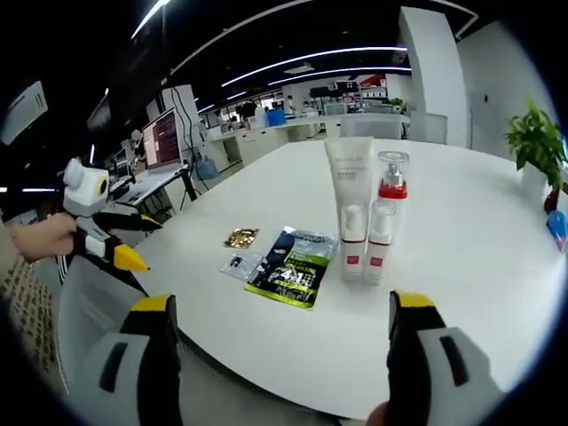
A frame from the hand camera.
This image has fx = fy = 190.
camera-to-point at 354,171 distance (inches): 8.2
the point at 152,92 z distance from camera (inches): 15.7
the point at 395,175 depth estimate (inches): 7.3
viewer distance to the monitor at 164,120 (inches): 22.2
